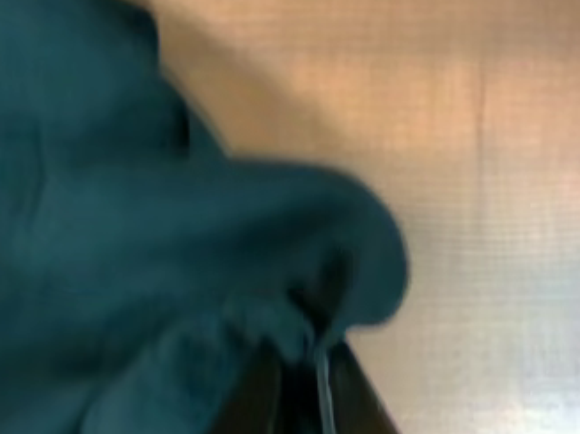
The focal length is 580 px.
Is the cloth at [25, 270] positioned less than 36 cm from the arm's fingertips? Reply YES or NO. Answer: YES
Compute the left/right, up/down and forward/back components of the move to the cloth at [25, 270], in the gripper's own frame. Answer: left: 12.9 cm; down: 9.1 cm; forward: 15.0 cm
